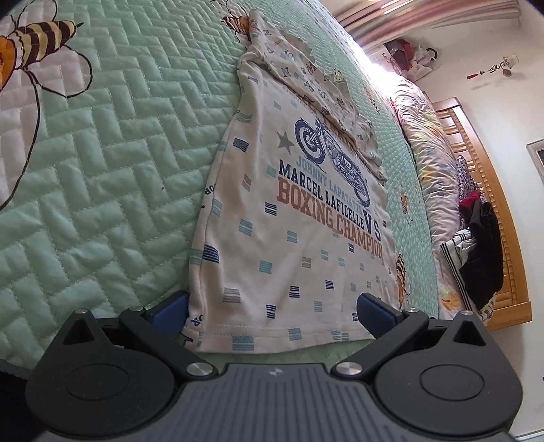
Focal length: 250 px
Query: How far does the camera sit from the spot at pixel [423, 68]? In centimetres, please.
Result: 179.2 centimetres
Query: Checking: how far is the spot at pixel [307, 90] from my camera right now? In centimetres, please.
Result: 31.4 centimetres
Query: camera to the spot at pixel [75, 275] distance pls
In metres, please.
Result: 0.092 metres
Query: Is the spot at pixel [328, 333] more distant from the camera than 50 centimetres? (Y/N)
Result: N
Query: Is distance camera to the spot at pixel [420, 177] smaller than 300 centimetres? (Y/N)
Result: Y
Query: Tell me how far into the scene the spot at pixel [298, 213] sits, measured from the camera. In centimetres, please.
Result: 23.0 centimetres
